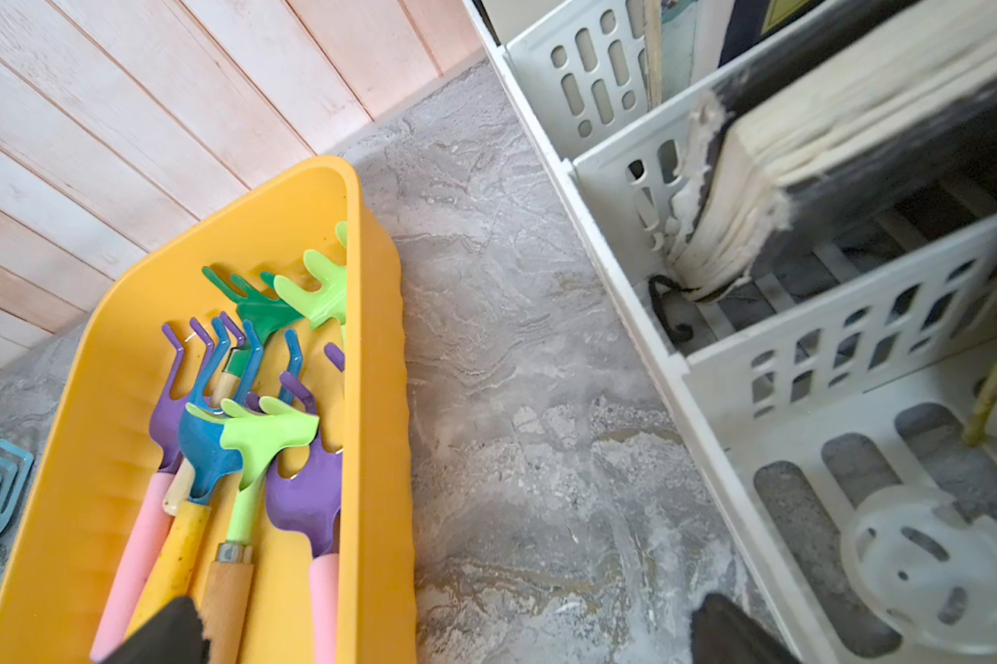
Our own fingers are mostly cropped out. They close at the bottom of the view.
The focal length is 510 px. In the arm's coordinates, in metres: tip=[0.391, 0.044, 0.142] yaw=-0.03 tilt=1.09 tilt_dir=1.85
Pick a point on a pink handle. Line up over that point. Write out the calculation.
Pink handle: pixel (143, 545)
Spot straight below the gripper: (629, 649)
Error right in the image ≈ -0.271 m
Error up in the image ≈ 0.051 m
Image right, in the arm's axes = (cos(yaw), sin(yaw)) = (cos(-0.03), sin(-0.03)) = (1.000, -0.030)
Image up, in the arm's axes = (-sin(yaw), cos(yaw)) = (0.030, 1.000)
Move = error right × image right + error up × image up = -0.271 × (1.000, -0.030) + 0.051 × (0.030, 1.000) = (-0.269, 0.059) m
Goal = tip + move = (0.391, 0.044) + (-0.269, 0.059) = (0.122, 0.103) m
Distance to move = √((-0.269)² + 0.059²) = 0.275 m
Lined up to begin with (within 0.02 m)? 0.275 ≥ 0.02, so no
